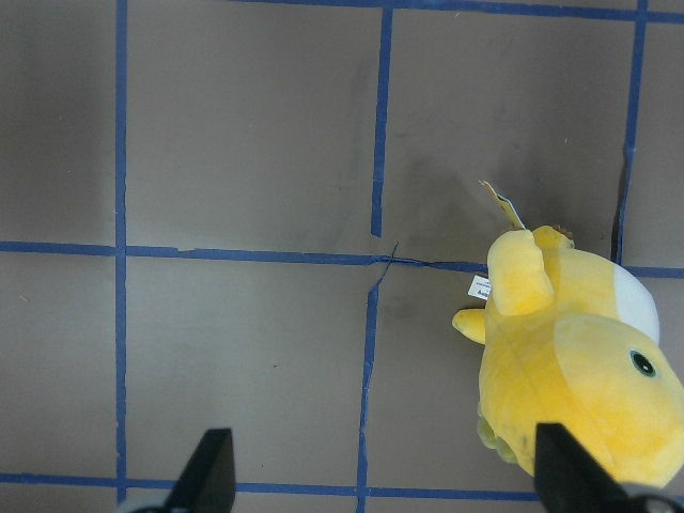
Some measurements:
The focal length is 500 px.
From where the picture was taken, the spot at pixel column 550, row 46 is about 18 inches away.
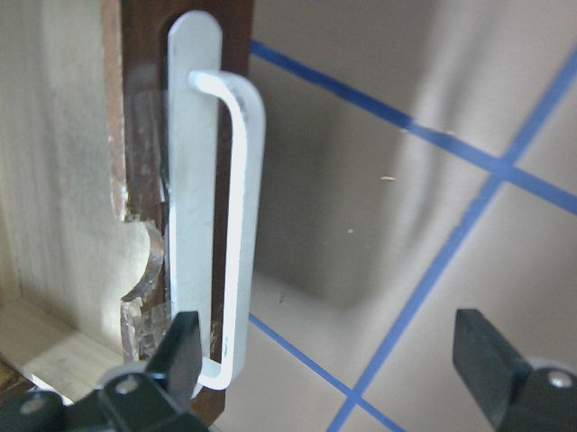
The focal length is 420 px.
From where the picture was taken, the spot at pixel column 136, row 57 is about 6 inches away.
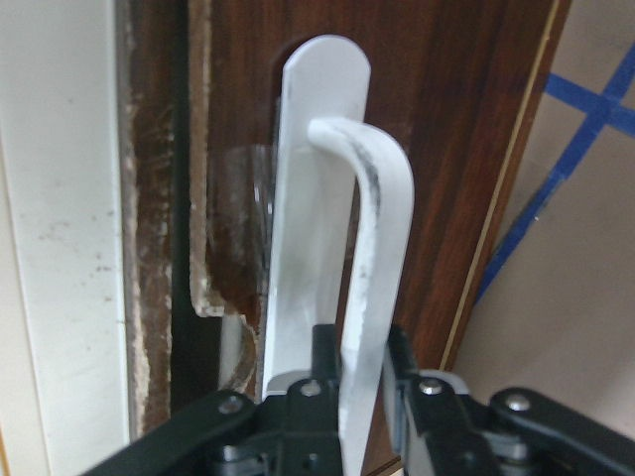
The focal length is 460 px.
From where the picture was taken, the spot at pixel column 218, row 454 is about 4 inches away.
